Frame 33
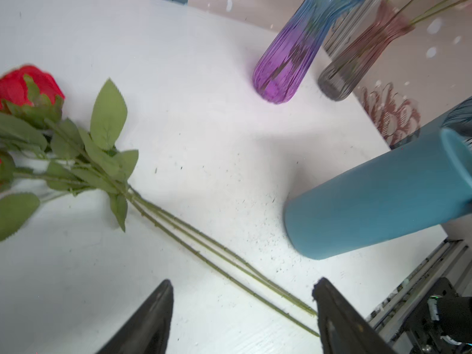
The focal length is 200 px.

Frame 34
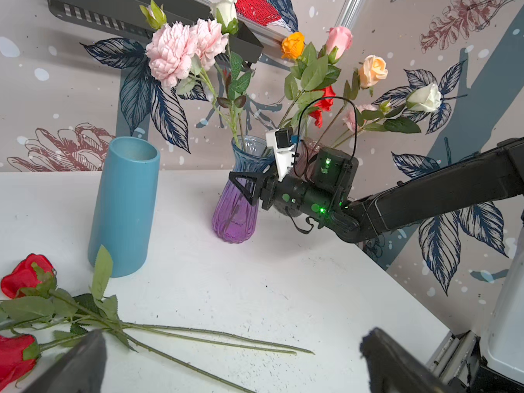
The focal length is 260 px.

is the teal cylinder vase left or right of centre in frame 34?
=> Left.
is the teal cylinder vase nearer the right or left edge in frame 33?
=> Right.
